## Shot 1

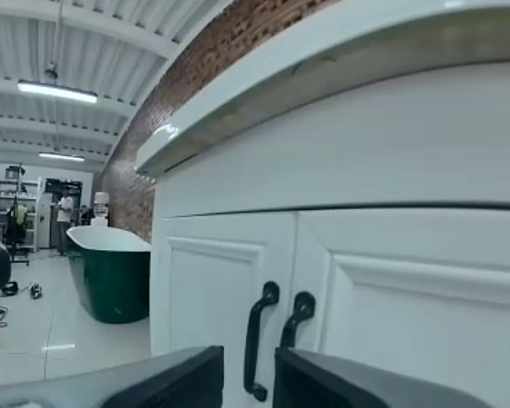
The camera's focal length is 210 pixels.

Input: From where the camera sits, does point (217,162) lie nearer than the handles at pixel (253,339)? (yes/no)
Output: No.
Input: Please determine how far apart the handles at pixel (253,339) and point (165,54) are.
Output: Approx. 303.3 cm.
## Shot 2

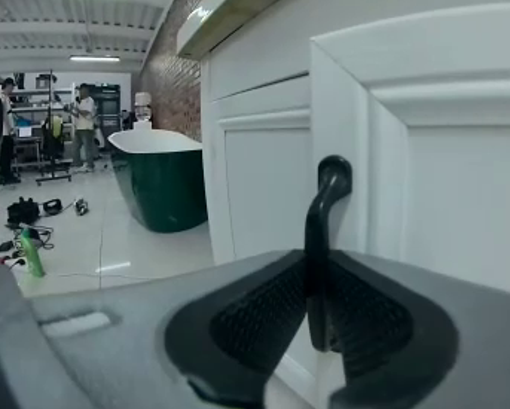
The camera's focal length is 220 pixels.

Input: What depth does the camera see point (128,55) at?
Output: Approx. 428.0 cm.
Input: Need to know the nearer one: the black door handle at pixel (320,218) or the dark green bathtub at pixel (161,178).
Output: The black door handle.
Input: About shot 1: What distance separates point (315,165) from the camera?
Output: Approx. 16.5 cm.
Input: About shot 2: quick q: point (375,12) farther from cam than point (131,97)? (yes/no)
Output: No.
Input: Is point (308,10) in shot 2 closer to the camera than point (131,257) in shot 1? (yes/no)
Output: Yes.
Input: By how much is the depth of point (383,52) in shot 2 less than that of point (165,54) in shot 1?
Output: 213.7 cm.
